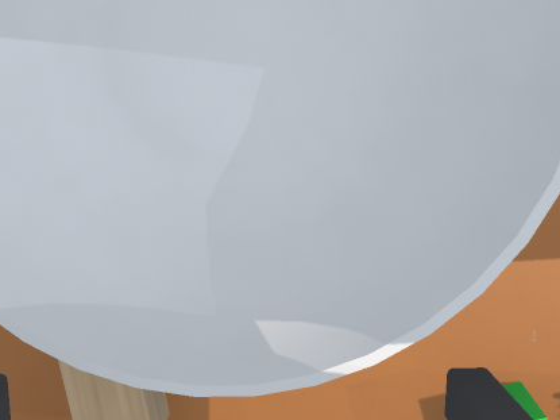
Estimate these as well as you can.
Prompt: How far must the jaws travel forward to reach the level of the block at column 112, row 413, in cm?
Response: Close to 2.8 centimeters.

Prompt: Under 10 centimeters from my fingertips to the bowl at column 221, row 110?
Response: yes

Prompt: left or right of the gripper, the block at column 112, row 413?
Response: Left for the block at column 112, row 413.

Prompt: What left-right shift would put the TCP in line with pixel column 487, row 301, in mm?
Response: That's 79 millimeters to the right.

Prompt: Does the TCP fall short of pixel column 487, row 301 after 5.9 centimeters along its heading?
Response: no

